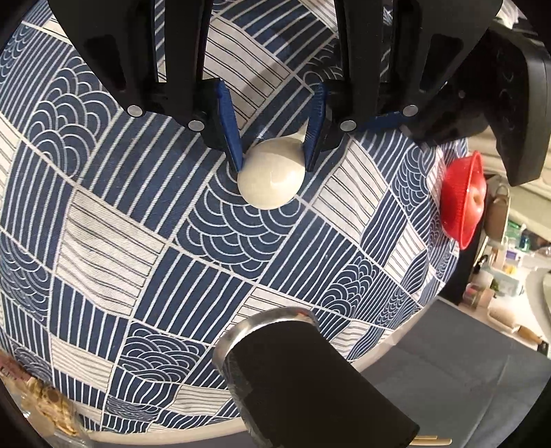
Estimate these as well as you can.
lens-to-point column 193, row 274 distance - 14.0 centimetres
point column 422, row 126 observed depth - 12.5 centimetres
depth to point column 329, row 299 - 21.0 centimetres
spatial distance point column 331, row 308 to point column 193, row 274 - 15.3 centimetres
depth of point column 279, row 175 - 11.4 centimetres
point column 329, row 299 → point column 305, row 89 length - 19.8 centimetres
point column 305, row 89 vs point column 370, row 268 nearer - point column 305, row 89
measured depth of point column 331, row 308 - 21.7 centimetres
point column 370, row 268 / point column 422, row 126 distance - 16.4 centimetres
